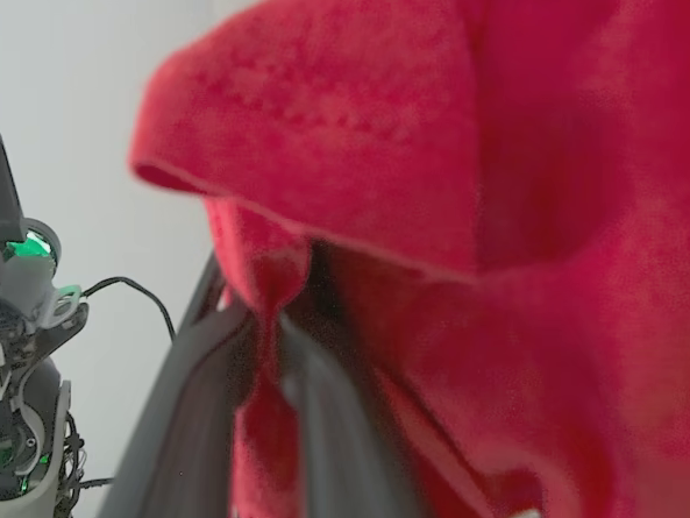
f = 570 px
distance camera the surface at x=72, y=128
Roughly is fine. 64 centimeters
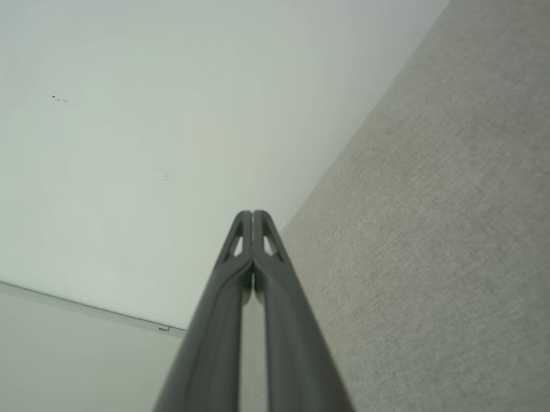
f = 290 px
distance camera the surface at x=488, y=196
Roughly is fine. 19 centimeters
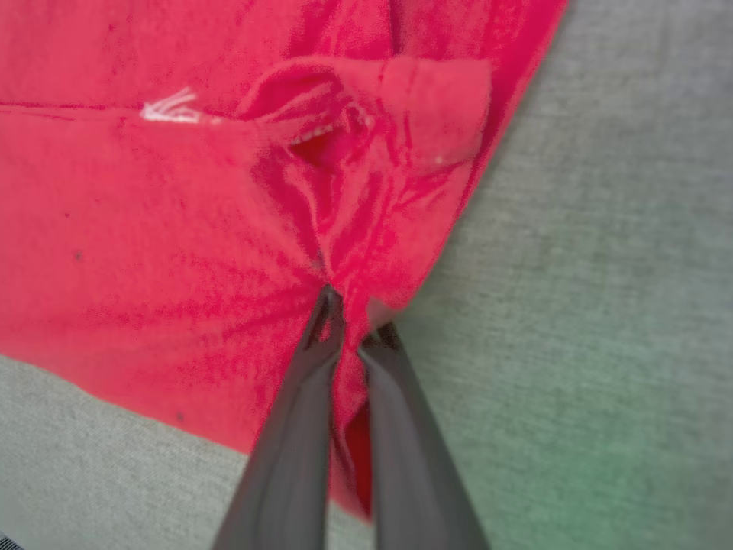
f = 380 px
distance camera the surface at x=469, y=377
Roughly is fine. 8 centimeters
